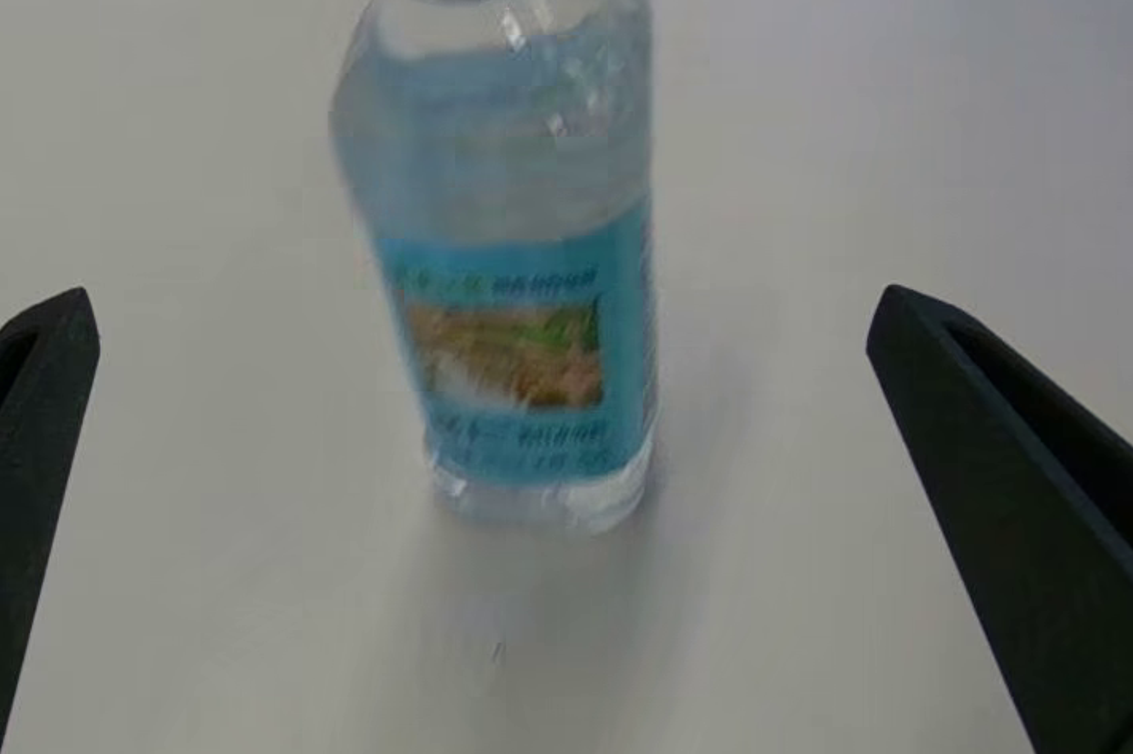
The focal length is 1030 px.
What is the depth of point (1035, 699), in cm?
9.1
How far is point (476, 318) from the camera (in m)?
0.215
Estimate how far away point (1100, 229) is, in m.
0.302
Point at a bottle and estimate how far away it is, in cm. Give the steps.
Location: (492, 101)
Endpoints: (338, 158), (650, 154)
Apparent span = √((650 - 338)² + (158 - 154)²) = 312 px
Real span ≈ 6.1 cm
Distance = focal length · real span / apparent span = 1030 · 6.1 / 312 = 20.1 cm
